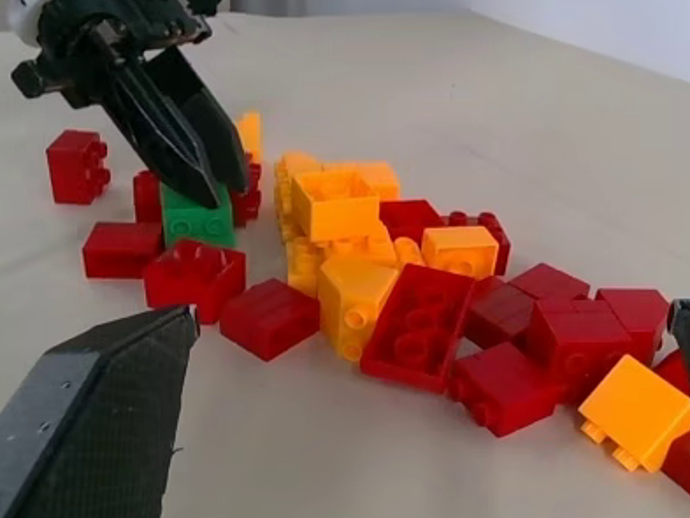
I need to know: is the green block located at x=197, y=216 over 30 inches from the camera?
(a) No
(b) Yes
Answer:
a
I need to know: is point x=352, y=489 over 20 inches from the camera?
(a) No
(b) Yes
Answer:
a
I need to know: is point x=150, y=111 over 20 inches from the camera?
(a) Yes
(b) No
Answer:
b
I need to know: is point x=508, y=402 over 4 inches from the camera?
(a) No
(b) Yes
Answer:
b
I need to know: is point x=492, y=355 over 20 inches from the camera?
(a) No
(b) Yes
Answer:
a
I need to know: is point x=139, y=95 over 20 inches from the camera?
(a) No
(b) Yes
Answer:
a
